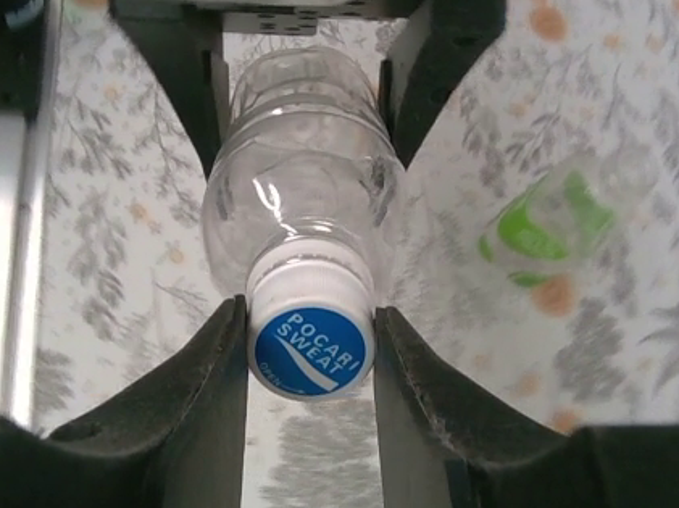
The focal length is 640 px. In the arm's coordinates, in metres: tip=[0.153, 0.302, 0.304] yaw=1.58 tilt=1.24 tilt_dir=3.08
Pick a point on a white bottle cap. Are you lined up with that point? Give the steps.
White bottle cap: at (312, 328)
Going straight down, the gripper lands at: (315, 317)
Error right in the picture ≈ -0.002 m
Error up in the picture ≈ -0.005 m
Picture right, in the arm's axes = (cos(yaw), sin(yaw)) = (cos(1.58), sin(1.58)) = (-0.009, 1.000)
Picture up, in the arm's axes = (-sin(yaw), cos(yaw)) = (-1.000, -0.009)
Move = error right × picture right + error up × picture up = -0.002 × (-0.009, 1.000) + (-0.005) × (-1.000, -0.009) = (0.005, -0.002) m
New position = tip + move = (0.153, 0.302) + (0.005, -0.002) = (0.158, 0.300) m
Distance to move = √(0.005² + (-0.002)²) = 0.005 m
Lined up (within 0.02 m)? 0.005 < 0.02, so yes
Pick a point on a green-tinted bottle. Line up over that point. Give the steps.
Green-tinted bottle: at (545, 223)
Going straight down, the gripper lands at: (315, 317)
Error right in the picture ≈ 0.187 m
Error up in the picture ≈ 0.117 m
Picture right, in the arm's axes = (cos(yaw), sin(yaw)) = (cos(1.58), sin(1.58)) = (-0.009, 1.000)
Picture up, in the arm's axes = (-sin(yaw), cos(yaw)) = (-1.000, -0.009)
Move = error right × picture right + error up × picture up = 0.187 × (-0.009, 1.000) + 0.117 × (-1.000, -0.009) = (-0.119, 0.186) m
New position = tip + move = (0.153, 0.302) + (-0.119, 0.186) = (0.034, 0.488) m
Distance to move = √((-0.119)² + 0.186²) = 0.221 m
Already lined up (within 0.02 m)? 0.221 ≥ 0.02, so no
